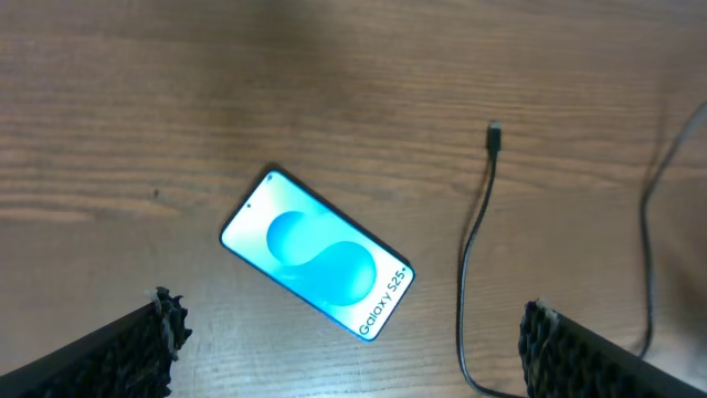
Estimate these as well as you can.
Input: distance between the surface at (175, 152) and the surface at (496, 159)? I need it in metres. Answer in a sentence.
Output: The actual distance between the surface at (175, 152) and the surface at (496, 159) is close to 0.291 m.
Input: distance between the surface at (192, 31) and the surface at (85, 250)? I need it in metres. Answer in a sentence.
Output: The actual distance between the surface at (192, 31) and the surface at (85, 250) is close to 0.192 m.
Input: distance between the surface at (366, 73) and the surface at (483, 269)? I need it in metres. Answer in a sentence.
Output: The actual distance between the surface at (366, 73) and the surface at (483, 269) is close to 0.214 m.
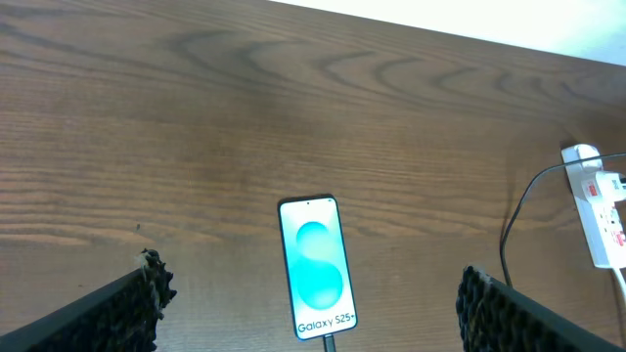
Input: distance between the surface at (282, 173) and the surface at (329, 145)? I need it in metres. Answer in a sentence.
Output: The actual distance between the surface at (282, 173) and the surface at (329, 145) is close to 0.078 m.
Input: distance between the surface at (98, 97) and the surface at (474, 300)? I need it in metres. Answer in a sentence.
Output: The actual distance between the surface at (98, 97) and the surface at (474, 300) is close to 0.426 m.
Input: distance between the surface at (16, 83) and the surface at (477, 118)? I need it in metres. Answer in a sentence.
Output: The actual distance between the surface at (16, 83) and the surface at (477, 118) is close to 0.624 m.
